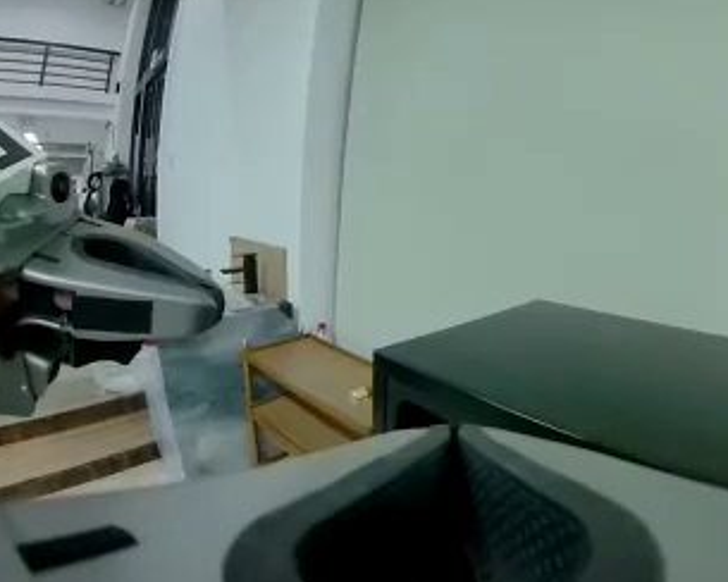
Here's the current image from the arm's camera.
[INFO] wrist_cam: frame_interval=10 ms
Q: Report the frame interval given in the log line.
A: The frame interval in the log line is 10 ms.
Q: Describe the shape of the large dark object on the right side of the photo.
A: It is boxy, with a flat top and straight edges.
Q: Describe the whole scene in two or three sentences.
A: The view is of an indoor space with pale walls, seen past gripper jaws at the bottom of the frame. A grey robotic gripper reaches in from the left, and a dark boxy object stands on the right. Between them is a tan shelf unit, with a railing visible in the upper left background.
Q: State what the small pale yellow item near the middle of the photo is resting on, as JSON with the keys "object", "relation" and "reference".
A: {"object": "small pale yellow item", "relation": "on", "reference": "top of the tan shelf unit"}
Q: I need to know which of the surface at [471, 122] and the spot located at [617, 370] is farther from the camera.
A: The surface at [471, 122]
